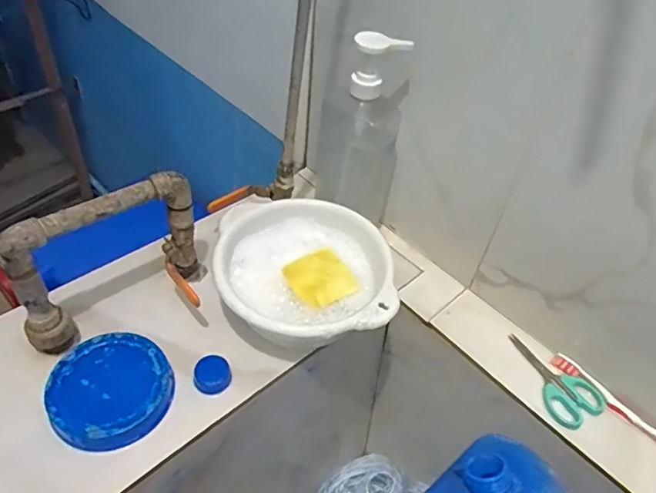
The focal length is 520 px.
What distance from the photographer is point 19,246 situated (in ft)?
1.57

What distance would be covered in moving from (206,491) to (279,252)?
0.972 ft

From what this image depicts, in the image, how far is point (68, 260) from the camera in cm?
96.6

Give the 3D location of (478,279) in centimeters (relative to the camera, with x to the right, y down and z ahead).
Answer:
(19.5, 4.2, 67.3)

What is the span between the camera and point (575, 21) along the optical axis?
476 mm

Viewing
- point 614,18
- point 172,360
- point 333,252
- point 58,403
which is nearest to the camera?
point 614,18

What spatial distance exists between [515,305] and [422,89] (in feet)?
0.95

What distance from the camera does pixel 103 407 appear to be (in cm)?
51.7

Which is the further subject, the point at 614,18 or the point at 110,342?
the point at 110,342

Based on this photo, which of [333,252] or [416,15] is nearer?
[416,15]

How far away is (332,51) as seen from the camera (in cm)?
69.9

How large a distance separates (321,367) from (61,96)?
144.6cm

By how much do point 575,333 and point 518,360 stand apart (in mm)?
75

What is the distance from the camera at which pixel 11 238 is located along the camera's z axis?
474mm

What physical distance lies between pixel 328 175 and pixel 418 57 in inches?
7.62

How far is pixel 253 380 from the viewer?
1.909ft

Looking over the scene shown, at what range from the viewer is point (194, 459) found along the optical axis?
21.63 inches

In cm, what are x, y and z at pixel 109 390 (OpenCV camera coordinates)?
(-22.2, 14.7, 53.0)

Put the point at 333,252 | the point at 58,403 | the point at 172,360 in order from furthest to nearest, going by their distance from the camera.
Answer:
1. the point at 333,252
2. the point at 172,360
3. the point at 58,403

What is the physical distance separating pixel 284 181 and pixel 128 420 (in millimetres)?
340

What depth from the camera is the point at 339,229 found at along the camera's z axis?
679mm

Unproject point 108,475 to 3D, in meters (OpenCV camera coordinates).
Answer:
(-0.212, 0.222, 0.503)
